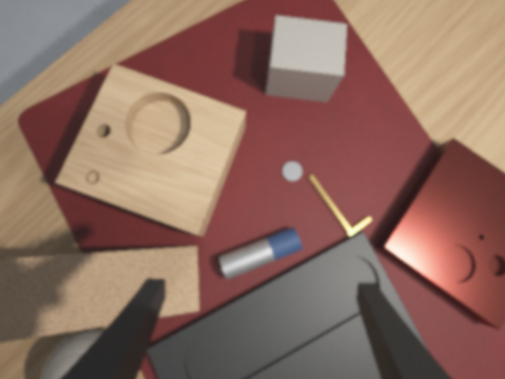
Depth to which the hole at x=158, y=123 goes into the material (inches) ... 0.8 inches
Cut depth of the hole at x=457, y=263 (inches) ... 0.2 inches
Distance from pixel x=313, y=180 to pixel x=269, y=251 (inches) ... 3.1 inches
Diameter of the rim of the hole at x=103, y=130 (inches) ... 0.5 inches
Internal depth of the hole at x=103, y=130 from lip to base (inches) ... 0.7 inches
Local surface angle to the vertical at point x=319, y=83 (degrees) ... 0°
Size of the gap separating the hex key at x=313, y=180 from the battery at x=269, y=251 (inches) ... 1.5 inches
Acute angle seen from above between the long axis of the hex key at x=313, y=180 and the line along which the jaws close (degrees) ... 54°
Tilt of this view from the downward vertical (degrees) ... 8°
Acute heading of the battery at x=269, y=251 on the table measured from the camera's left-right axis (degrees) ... 21°
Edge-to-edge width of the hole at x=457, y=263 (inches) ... 1.2 inches
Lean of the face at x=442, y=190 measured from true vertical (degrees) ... 90°
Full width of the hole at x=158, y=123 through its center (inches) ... 2.1 inches
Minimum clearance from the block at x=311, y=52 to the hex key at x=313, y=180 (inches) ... 2.9 inches
